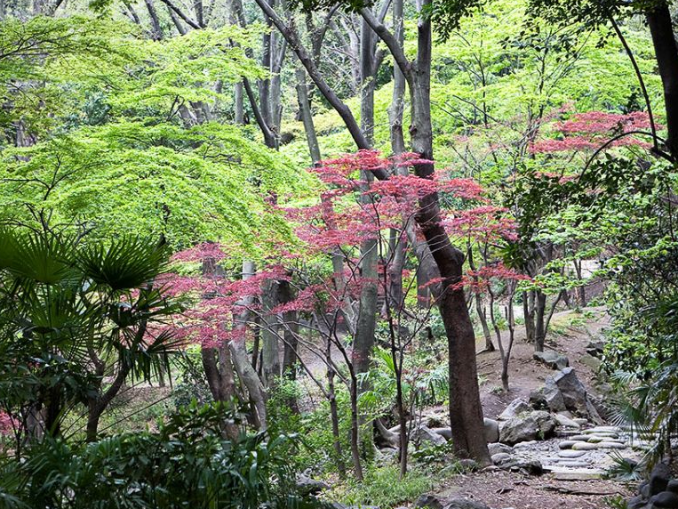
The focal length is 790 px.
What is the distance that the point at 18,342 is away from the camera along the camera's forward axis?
15.1 feet

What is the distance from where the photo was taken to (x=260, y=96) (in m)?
17.0

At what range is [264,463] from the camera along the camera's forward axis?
13.8 ft

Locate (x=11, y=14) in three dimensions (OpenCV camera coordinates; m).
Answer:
(-7.62, -5.58, 18.69)

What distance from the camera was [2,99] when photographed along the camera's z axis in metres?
8.81

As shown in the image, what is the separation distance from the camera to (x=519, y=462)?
11193 mm

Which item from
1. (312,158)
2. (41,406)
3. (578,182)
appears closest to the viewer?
(41,406)

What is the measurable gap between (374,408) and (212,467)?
960 cm

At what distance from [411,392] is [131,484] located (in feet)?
30.0

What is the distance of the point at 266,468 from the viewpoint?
4192mm

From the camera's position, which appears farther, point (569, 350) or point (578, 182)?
point (569, 350)

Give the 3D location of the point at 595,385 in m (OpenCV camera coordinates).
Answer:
(5.57, 2.84, 17.11)

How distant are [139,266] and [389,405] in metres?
9.75

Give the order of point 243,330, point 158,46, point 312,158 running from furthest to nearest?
1. point 312,158
2. point 243,330
3. point 158,46

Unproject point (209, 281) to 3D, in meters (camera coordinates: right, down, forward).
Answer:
(-1.95, 0.41, 11.98)

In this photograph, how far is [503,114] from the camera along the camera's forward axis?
1570cm

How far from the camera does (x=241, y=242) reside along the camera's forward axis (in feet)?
32.9

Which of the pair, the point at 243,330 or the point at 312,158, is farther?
the point at 312,158

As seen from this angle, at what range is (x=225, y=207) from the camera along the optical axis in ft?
30.2

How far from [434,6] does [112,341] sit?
504cm

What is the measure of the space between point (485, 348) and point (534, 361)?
1464 mm

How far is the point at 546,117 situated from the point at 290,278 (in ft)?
18.6

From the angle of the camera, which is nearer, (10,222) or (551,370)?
(10,222)
